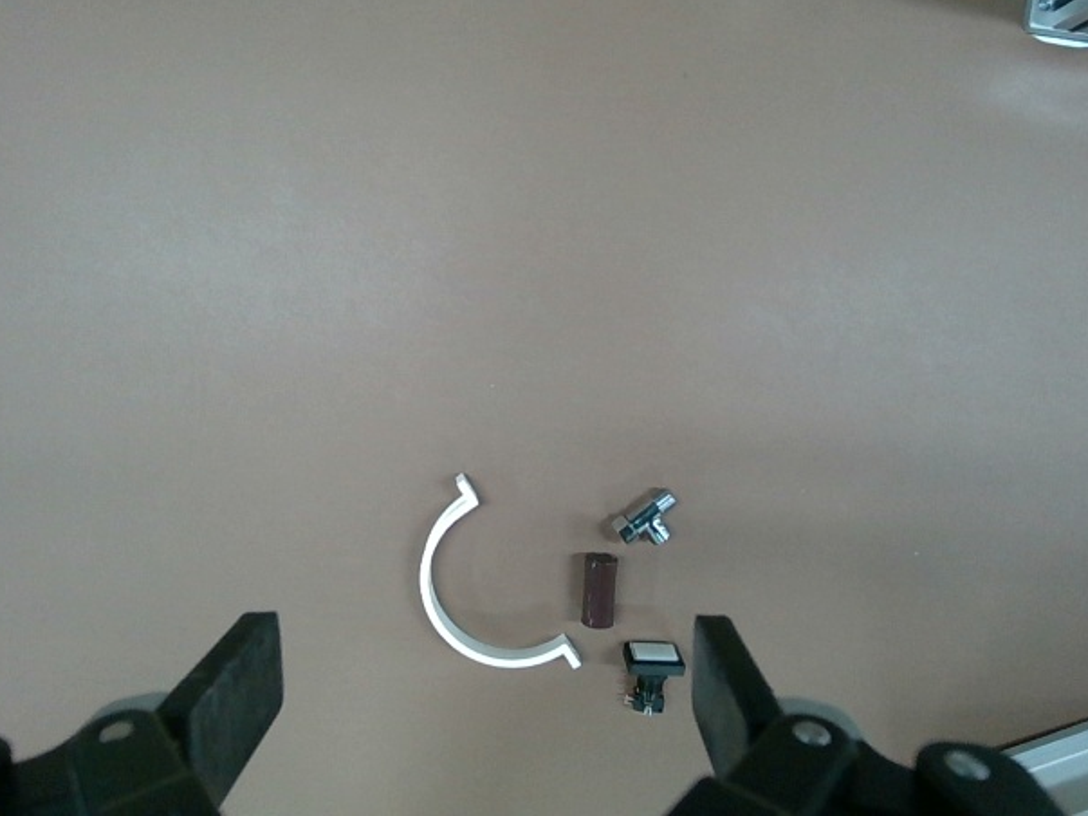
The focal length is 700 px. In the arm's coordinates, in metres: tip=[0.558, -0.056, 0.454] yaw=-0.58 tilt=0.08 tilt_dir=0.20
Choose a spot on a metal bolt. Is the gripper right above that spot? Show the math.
Metal bolt: at (968, 766)
Going straight down, the gripper lands at: (491, 443)
Error right in the image ≈ 0.066 m
Error up in the image ≈ 0.012 m (measured in the arm's xy plane; from this camera angle, the point appears below the landing spot)
Image right, in the arm's axes = (cos(yaw), sin(yaw)) = (cos(-0.58), sin(-0.58)) = (0.836, -0.548)
Image up, in the arm's axes = (-sin(yaw), cos(yaw)) = (0.548, 0.836)
Move = error right × image right + error up × image up = 0.066 × (0.836, -0.548) + 0.012 × (0.548, 0.836) = (0.062, -0.026) m
Target = tip + move = (0.558, -0.056) + (0.062, -0.026) = (0.620, -0.082) m
Distance to move = √(0.062² + (-0.026)²) = 0.067 m
Lined up (within 0.02 m)? 0.067 ≥ 0.02, so no
